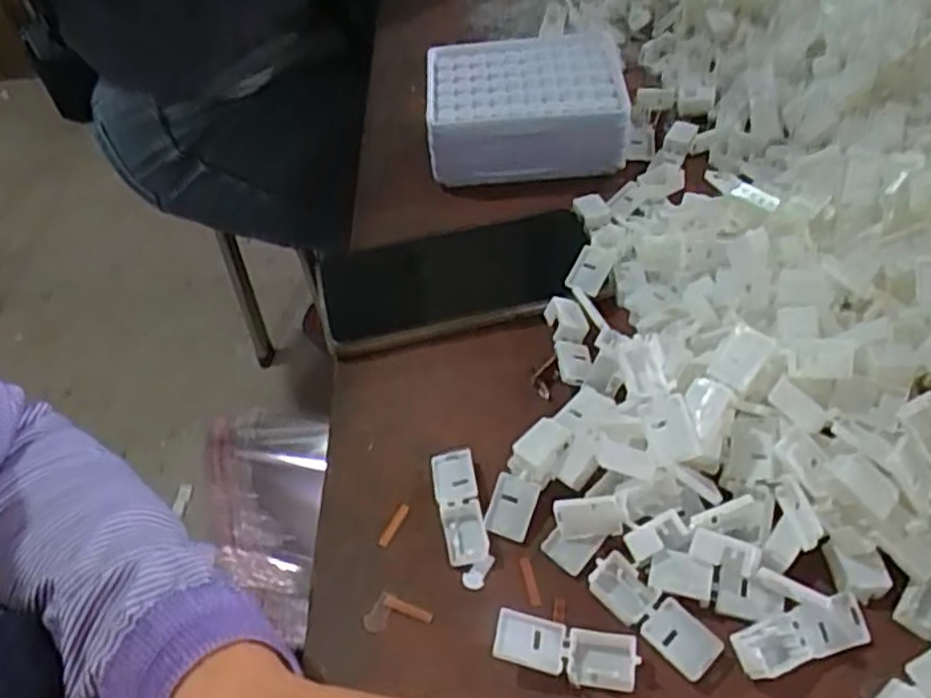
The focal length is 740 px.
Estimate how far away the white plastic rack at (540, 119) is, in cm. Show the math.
Endpoints: (425, 109), (630, 109)
Real span ≈ 14.4 cm
Apparent span = 630 - 425 = 205 px
Depth = focal length · real span / apparent span = 740 · 14.4 / 205 = 52.0 cm
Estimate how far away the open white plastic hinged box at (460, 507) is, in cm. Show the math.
Endpoints: (448, 451), (471, 566)
Real span ≈ 5.5 cm
Apparent span = √((471 - 448)² + (566 - 451)²) = 117 px
Depth = focal length · real span / apparent span = 740 · 5.5 / 117 = 34.8 cm
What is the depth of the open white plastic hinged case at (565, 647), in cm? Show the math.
Endpoints: (494, 634), (638, 665)
Real span ≈ 5.8 cm
Apparent span = √((638 - 494)² + (665 - 634)²) = 147 px
Depth = focal length · real span / apparent span = 740 · 5.8 / 147 = 29.2 cm
